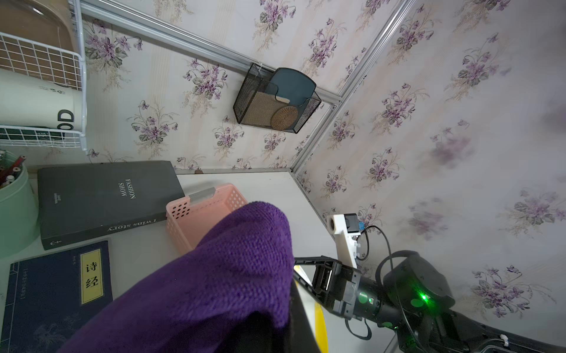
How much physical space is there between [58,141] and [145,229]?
0.26m

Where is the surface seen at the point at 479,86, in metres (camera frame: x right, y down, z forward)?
(0.586, -0.241, 0.580)

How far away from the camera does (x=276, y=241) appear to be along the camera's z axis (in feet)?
0.28

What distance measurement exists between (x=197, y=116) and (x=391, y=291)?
0.62 meters

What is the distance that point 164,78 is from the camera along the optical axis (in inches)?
19.65

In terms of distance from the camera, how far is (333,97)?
83.8cm

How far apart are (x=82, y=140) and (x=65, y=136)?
0.069 ft

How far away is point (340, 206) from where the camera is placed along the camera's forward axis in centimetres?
91.2

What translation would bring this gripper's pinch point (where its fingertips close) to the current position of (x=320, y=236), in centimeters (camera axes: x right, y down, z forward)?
(16.4, 18.5, 70.4)

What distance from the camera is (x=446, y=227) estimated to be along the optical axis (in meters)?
0.64

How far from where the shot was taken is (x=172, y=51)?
18.49 inches

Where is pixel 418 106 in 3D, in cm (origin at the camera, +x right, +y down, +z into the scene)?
(48.4, -22.0, 69.0)

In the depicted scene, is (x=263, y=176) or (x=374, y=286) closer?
(x=374, y=286)

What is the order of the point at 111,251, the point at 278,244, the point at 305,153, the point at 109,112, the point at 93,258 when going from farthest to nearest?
the point at 305,153 → the point at 109,112 → the point at 111,251 → the point at 93,258 → the point at 278,244

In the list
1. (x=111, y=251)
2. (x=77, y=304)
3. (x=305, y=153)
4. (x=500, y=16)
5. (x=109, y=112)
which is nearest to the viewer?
(x=77, y=304)

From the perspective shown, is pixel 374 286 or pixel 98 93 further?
pixel 98 93

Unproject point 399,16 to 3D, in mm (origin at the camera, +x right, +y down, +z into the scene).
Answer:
(428, -530, 707)

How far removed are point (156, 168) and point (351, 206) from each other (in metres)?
0.75

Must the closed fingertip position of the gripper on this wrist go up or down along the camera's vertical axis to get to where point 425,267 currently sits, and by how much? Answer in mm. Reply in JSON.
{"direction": "down", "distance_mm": 80}

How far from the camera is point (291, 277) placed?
0.273 feet

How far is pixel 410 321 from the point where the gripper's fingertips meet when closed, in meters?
0.31

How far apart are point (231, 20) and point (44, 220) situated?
56.1 centimetres

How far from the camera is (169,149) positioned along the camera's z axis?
63.2 cm

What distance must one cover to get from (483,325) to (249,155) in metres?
0.77

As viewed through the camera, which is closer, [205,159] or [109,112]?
[109,112]

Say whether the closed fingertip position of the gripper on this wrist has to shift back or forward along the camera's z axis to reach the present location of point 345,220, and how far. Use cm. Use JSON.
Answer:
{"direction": "forward", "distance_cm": 24.8}

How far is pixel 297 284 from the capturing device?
307 mm
